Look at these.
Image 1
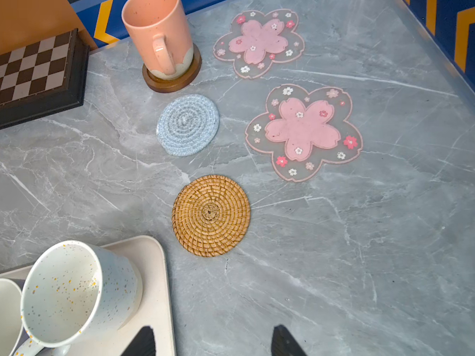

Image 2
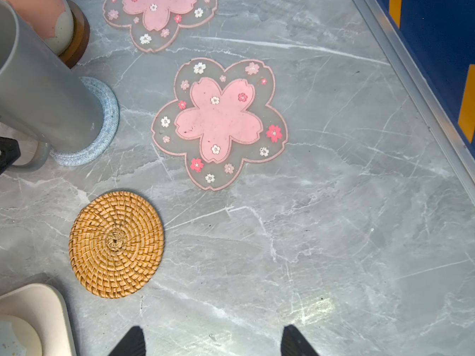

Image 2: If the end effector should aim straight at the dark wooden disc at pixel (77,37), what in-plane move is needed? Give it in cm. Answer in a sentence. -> Aligning the claw with the dark wooden disc at pixel (77,37) in the gripper's own frame takes 17.0 centimetres left and 12.7 centimetres up.
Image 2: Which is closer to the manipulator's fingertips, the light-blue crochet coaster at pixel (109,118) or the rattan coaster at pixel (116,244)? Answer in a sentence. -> Of the light-blue crochet coaster at pixel (109,118) and the rattan coaster at pixel (116,244), the manipulator's fingertips sit nearer to the rattan coaster.
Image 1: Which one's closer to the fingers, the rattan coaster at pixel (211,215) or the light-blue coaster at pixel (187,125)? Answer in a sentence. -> Out of the rattan coaster at pixel (211,215) and the light-blue coaster at pixel (187,125), the TCP is closer to the rattan coaster.
